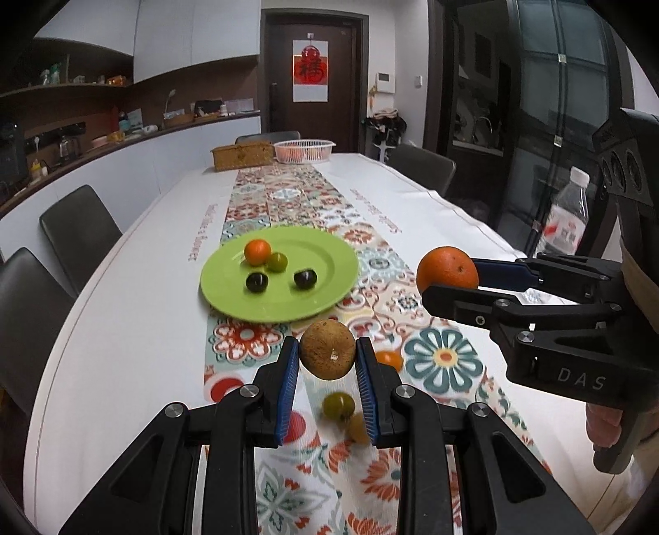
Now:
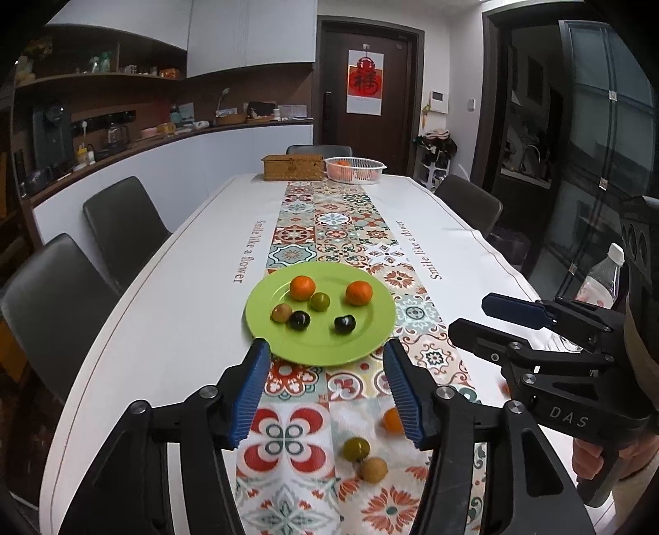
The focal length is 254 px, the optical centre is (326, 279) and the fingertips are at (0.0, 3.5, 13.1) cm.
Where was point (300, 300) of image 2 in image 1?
[256, 265]
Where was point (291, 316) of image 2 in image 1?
[247, 279]
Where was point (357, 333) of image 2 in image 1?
[320, 286]
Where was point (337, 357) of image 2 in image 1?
[302, 310]
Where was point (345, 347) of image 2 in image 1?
[309, 301]
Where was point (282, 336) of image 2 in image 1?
[240, 299]
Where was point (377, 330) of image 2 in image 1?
[341, 282]
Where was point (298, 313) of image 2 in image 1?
[255, 274]
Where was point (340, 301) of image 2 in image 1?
[298, 259]
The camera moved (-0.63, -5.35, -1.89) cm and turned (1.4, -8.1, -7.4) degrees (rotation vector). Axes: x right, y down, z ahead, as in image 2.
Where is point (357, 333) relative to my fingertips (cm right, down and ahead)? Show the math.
Match in image 1: (320, 286)
Lens distortion: small
Corrected for the turn = (320, 286) rotated by (-1.4, 8.1, 7.4) degrees = (355, 294)
Shift in y = 294 - 333 = -39 px
Pixels from centre = 294 - 279 = 15 px
Depth = (focal length * move down - pixels from centre * move ahead) / shift = (254 * (-5.35) - 15 * (-1.89)) / (-39) = (-1358.9 - (-28.35)) / (-39) = -1330.55 / (-39) = 34.1 cm
Right of the camera ≈ 4.3 cm
Down from the camera ≈ 7.4 cm
From the fingertips = (right, down, depth) - fingertips = (4.3, 7.4, 34.1) - (0.0, 3.5, 13.1) = (4.3, 3.9, 21.0) cm
Would the fingertips close on that exact spot? no
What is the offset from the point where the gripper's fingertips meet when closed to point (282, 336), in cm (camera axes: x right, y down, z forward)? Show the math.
Match in image 1: (240, 299)
Lens distortion: small
Corrected for the turn = (240, 299) rotated by (-1.4, 8.1, 7.4) degrees = (276, 296)
Shift in y = 296 - 336 = -40 px
Pixels from centre = 296 - 279 = 17 px
Depth = (focal length * move down - pixels from centre * move ahead) / shift = (254 * (-5.35) - 17 * (-1.89)) / (-40) = (-1358.9 - (-32.13)) / (-40) = -1326.77 / (-40) = 33.2 cm
Right of the camera ≈ -5.9 cm
Down from the camera ≈ 7.7 cm
From the fingertips = (right, down, depth) - fingertips = (-5.9, 7.7, 33.2) - (0.0, 3.5, 13.1) = (-5.9, 4.2, 20.1) cm
Would the fingertips close on that exact spot? no
